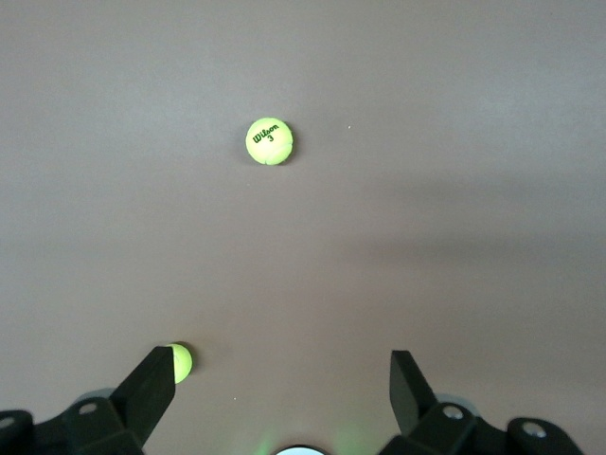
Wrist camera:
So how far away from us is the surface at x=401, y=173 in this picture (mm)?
Close to 580 mm.
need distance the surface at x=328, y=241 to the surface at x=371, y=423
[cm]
Close to 36.2 cm.
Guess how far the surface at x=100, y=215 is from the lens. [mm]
About 617 mm.
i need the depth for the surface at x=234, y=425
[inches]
Close to 27.6 in.
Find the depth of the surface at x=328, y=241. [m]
Roughly 0.610 m from the viewpoint.
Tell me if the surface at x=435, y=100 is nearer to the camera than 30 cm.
no
